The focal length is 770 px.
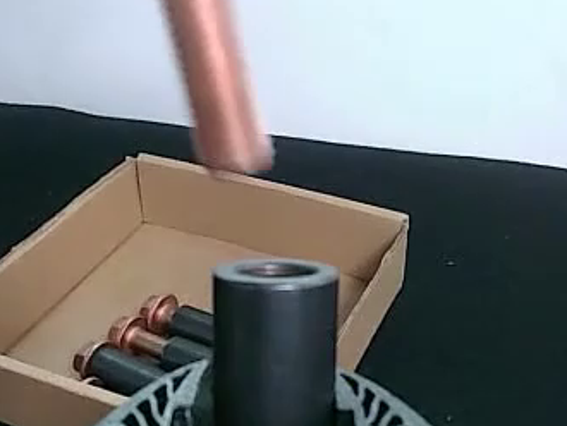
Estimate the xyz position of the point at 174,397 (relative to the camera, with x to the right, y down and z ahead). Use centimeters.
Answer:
(-1.7, 2.9, 12.2)

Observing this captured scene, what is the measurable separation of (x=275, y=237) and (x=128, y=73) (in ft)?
0.70

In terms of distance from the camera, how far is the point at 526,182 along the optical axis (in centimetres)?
49.0

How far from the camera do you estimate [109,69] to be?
55.5cm

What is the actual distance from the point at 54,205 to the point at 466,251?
9.81 inches

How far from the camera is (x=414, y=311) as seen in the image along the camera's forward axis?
0.39 m

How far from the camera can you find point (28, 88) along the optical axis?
0.58 meters

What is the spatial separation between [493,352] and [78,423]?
0.620 ft

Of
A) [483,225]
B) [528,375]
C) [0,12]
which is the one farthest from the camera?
[0,12]

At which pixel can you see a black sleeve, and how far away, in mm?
(274, 368), 116 mm

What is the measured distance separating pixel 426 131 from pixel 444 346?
19.4 centimetres

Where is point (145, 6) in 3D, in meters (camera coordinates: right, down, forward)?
(-0.090, -0.135, 0.523)

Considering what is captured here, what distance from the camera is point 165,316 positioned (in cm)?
35.5

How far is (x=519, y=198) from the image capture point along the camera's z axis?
0.47 metres

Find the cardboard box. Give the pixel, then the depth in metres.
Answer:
[42, 292], 0.372 metres

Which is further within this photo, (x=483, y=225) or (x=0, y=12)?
(x=0, y=12)

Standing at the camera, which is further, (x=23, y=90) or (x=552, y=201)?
(x=23, y=90)

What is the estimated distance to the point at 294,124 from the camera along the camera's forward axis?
539 millimetres

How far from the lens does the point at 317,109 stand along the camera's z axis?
20.82 inches
